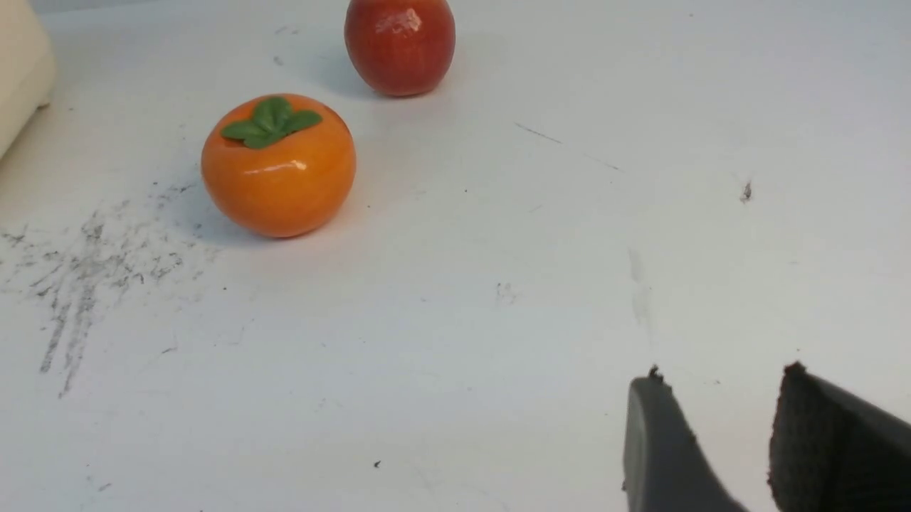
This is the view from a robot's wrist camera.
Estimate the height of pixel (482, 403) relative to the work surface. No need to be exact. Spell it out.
zero inches
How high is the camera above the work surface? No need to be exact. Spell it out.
nine inches
